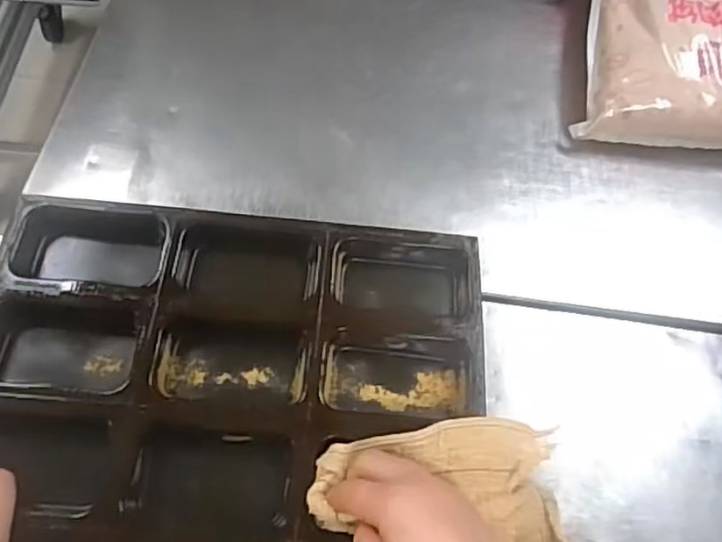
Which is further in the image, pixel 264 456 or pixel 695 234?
pixel 695 234

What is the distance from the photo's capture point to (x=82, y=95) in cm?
69.4

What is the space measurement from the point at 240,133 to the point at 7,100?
1.052 m

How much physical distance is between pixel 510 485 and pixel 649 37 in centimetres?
50.1

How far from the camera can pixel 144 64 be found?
71.9 centimetres

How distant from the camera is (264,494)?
1.631 ft

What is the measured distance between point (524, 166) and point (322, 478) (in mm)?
408

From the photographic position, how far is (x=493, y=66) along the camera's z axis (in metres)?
0.750

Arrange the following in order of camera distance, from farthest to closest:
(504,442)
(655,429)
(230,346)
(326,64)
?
(326,64), (655,429), (230,346), (504,442)

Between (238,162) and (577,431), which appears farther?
(238,162)

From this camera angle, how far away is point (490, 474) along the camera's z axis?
18.69 inches

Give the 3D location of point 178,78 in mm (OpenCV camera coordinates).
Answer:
(-206, -217, 717)

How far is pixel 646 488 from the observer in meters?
0.576

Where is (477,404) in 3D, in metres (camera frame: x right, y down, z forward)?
(0.091, 0.103, 0.510)

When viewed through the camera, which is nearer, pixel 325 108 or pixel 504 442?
pixel 504 442

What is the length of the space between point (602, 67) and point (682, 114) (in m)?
0.100

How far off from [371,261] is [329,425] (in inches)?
5.82

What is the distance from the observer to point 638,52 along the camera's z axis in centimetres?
68.8

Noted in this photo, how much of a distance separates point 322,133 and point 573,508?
0.439 meters

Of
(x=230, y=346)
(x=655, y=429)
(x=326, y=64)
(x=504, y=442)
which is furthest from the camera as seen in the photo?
(x=326, y=64)

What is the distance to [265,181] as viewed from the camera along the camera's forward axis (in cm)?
67.0

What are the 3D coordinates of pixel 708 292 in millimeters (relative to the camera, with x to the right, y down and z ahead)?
(355, 21, 658)

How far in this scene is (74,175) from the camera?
25.71 inches
